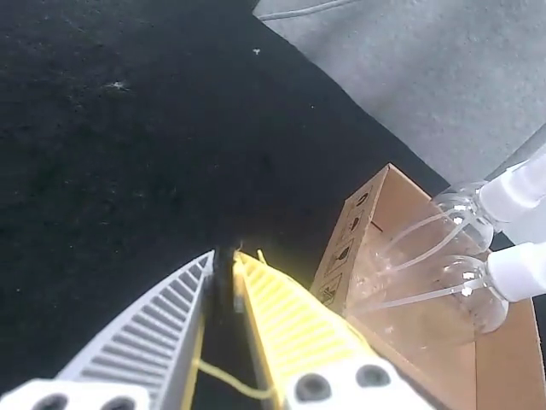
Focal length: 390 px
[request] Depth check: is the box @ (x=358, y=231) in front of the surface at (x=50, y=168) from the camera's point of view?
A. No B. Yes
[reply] A.
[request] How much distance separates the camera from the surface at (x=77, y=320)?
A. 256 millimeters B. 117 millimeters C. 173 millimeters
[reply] C.
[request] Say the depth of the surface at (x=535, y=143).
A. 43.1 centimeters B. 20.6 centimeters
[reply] A.
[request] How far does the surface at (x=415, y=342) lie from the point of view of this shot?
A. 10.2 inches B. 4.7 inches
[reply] A.
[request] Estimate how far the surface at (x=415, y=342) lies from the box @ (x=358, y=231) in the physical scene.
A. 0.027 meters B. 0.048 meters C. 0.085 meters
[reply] C.
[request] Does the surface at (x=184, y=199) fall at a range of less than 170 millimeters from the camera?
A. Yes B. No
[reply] B.
